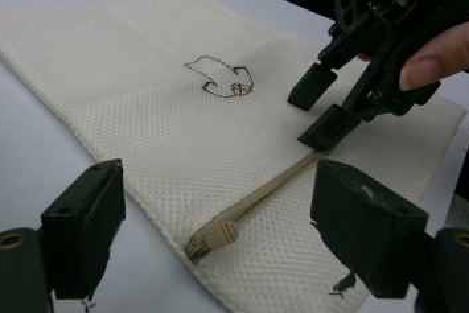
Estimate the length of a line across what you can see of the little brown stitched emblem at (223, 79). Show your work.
Physical size ≈ 6.5 cm
Opposite edges: (189, 69), (253, 88)
Apparent size = sqrt((253 - 189)^2 + (88 - 69)^2) = 67 px
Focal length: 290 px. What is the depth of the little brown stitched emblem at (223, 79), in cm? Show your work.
Depth = focal length * physical size / apparent size = 290 * 6.5 / 67 = 28.1 cm
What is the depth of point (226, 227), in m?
0.140
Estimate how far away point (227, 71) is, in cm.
29.3
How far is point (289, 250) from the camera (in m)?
0.163
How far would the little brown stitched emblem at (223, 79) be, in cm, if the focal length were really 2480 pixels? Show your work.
Depth = focal length * physical size / apparent size = 2480 * 6.5 / 67 = 240.6 cm
